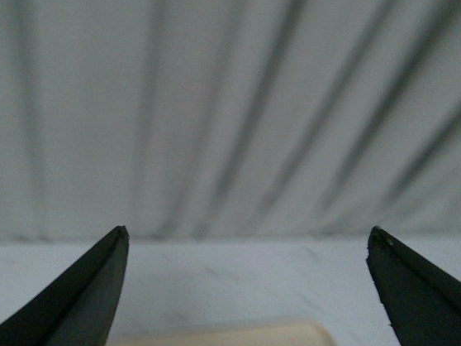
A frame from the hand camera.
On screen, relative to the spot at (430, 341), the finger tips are higher.
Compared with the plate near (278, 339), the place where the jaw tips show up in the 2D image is higher.
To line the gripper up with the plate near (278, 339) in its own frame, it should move 7.4 cm right and 32.5 cm down.
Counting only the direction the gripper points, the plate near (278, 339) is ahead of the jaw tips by 16.1 cm.
